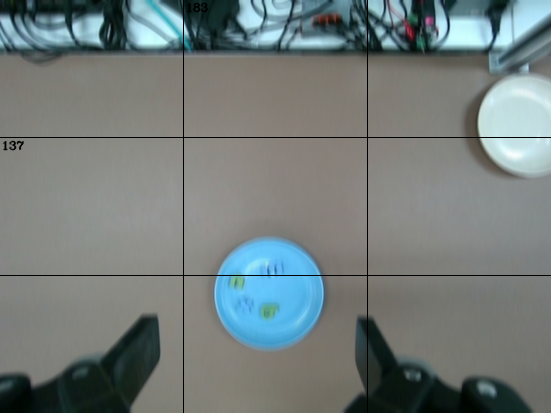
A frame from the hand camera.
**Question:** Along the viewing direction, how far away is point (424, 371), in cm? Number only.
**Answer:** 10.3

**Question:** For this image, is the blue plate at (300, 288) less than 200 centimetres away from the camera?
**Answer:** Yes

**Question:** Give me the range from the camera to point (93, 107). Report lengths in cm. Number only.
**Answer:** 65.0

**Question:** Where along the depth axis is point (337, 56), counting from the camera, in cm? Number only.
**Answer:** 67.2

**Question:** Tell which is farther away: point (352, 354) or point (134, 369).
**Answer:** point (352, 354)

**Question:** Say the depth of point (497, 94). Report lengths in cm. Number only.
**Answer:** 66.7

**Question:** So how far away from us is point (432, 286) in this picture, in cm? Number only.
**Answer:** 64.6

